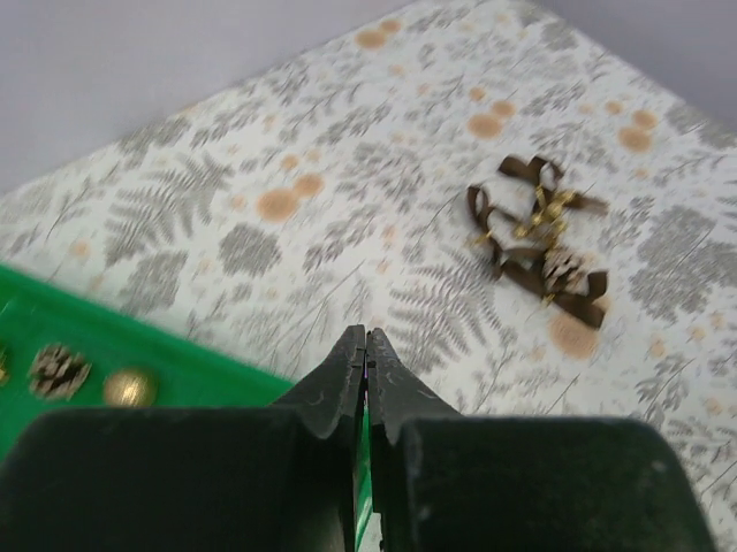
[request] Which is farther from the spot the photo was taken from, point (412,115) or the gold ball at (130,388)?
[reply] point (412,115)
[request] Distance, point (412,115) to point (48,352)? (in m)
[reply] 0.435
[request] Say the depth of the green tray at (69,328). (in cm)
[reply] 38.3
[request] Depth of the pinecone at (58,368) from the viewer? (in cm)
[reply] 33.9
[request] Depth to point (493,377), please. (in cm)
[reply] 39.1
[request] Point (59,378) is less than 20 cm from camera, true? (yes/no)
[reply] No.
